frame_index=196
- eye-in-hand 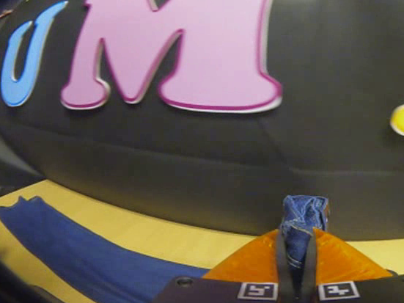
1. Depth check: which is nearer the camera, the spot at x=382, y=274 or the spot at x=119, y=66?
the spot at x=382, y=274
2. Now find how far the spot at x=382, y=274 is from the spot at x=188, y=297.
80 millimeters
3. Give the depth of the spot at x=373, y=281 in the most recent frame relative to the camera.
49 millimeters
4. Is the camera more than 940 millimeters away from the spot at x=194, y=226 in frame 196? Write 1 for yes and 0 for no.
0
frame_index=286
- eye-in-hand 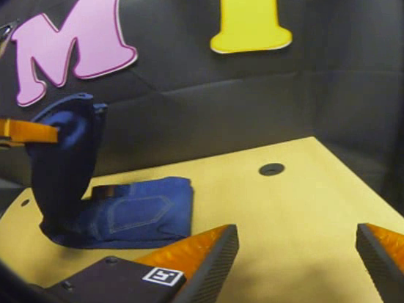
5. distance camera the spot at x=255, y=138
510 millimeters
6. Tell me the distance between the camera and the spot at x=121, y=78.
435 millimeters
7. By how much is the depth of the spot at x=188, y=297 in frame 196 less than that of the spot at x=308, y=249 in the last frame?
149 millimeters
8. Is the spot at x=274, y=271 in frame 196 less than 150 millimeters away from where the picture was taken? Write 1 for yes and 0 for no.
1
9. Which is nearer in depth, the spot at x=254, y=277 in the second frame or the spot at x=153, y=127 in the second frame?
the spot at x=254, y=277 in the second frame
